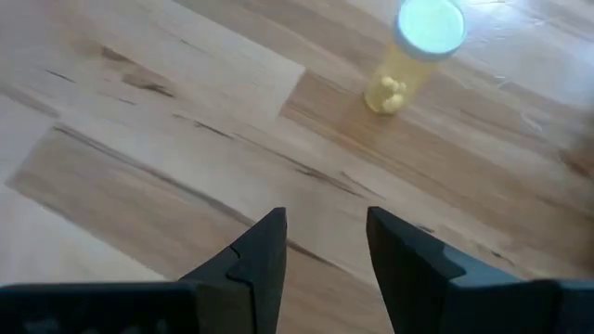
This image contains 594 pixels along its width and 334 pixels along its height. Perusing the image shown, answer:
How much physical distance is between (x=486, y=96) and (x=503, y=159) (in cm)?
3.8

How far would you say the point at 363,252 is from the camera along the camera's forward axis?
0.502 feet

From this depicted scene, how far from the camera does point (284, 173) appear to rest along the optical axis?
0.524 feet

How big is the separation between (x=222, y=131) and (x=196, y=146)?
0.016 m

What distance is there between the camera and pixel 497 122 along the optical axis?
0.172 metres

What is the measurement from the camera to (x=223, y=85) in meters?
0.169

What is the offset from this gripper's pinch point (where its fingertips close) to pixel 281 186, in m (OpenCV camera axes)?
(-0.022, -0.008, 0.049)

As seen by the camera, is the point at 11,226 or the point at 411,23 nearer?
the point at 411,23

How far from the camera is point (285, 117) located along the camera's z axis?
0.166 m

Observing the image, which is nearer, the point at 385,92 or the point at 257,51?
the point at 385,92

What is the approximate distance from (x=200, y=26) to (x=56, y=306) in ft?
0.574

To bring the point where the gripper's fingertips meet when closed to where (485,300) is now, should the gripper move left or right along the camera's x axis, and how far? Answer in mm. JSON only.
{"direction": "right", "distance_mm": 19}

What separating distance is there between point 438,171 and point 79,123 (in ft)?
0.643

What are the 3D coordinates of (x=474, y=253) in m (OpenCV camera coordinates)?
(0.089, 0.045, 0.156)

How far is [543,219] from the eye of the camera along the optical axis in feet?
0.529

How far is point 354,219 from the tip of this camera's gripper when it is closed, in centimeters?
5.1

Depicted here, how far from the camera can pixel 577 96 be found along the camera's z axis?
0.584ft

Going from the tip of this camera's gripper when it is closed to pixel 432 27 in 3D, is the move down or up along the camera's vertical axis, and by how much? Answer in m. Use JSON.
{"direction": "up", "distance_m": 0.070}

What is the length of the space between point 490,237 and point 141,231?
180 mm

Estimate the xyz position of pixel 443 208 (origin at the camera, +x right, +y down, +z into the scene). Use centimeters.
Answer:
(7.5, 2.2, 16.0)

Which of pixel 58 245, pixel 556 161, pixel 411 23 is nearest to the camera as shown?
pixel 411 23

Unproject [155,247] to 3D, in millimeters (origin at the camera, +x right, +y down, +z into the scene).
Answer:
(-73, 40, 148)

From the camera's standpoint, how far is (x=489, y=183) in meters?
0.164

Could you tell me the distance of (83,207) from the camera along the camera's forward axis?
0.151 metres

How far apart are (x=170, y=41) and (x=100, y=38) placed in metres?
0.040

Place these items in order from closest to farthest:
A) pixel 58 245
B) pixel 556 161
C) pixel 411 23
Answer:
pixel 411 23
pixel 58 245
pixel 556 161
